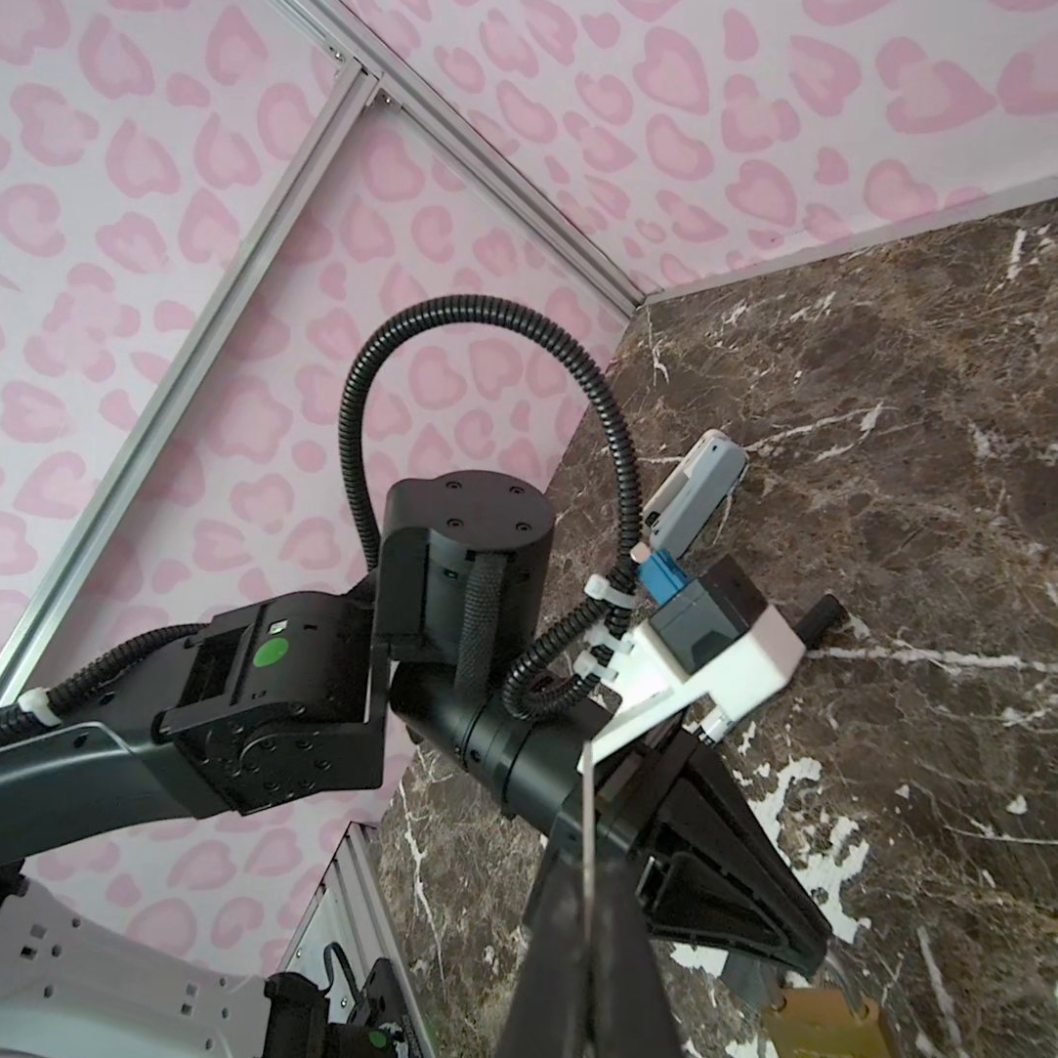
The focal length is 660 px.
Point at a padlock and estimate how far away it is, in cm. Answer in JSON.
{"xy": [839, 1056], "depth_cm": 25.2}
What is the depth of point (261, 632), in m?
0.288
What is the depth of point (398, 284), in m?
0.772
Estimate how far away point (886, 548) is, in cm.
40.6
